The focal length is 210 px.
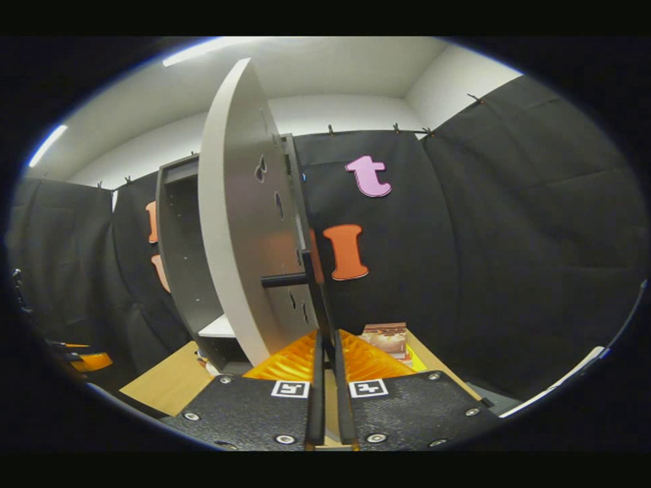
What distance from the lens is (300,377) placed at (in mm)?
80

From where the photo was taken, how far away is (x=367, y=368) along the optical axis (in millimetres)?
86

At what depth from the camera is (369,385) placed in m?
0.06

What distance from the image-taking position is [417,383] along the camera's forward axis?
57 millimetres

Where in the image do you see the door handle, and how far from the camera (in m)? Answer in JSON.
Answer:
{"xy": [317, 298], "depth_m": 0.122}

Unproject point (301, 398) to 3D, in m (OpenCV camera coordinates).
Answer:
(-0.009, 0.067, 0.055)

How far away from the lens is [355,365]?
90mm

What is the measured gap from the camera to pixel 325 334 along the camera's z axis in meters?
0.12

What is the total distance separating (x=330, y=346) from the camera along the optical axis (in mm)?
122

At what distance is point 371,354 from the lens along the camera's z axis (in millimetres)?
101

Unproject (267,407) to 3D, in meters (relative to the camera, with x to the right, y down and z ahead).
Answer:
(-0.021, 0.066, 0.047)
